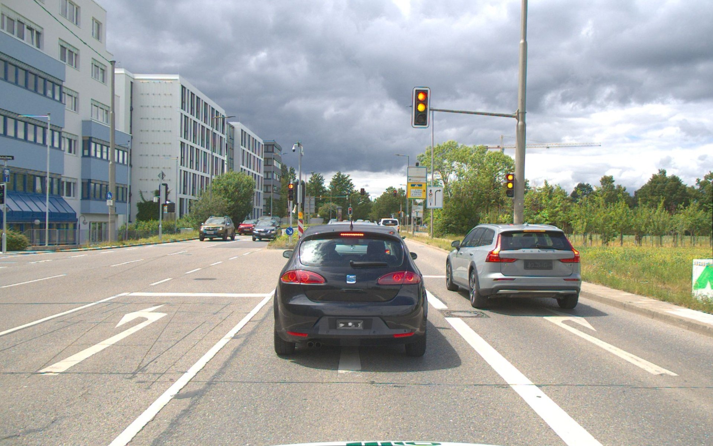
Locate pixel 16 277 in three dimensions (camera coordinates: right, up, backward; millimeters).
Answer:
(-9415, -1495, -16313)

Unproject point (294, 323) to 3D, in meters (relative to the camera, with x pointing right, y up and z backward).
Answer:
(-0.70, -1.03, -6.23)

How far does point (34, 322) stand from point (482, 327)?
21.7ft

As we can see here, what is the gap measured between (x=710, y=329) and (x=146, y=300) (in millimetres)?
9373

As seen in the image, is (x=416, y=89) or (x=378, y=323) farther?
(x=416, y=89)

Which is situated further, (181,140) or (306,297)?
(181,140)

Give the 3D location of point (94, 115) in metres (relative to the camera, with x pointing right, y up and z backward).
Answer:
(-25.44, 9.43, -57.06)

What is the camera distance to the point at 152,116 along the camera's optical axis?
77.6 metres

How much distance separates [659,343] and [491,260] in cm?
318

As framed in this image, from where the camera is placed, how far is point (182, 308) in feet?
33.6

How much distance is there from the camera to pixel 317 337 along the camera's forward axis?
6215 mm

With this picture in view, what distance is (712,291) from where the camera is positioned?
998 centimetres

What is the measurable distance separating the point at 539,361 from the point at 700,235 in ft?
246

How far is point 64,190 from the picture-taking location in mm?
51763

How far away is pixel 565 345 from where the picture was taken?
7546 mm

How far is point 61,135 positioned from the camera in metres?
49.2

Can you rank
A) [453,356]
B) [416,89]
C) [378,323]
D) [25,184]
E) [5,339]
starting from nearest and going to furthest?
[378,323], [453,356], [5,339], [416,89], [25,184]

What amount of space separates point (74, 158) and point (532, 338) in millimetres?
53225

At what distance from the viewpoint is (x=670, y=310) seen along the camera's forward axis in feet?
31.9

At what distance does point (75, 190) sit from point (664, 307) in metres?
53.6

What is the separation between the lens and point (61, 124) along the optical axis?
1924 inches

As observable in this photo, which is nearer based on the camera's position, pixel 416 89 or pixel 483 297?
pixel 483 297

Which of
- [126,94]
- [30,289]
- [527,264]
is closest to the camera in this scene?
[527,264]
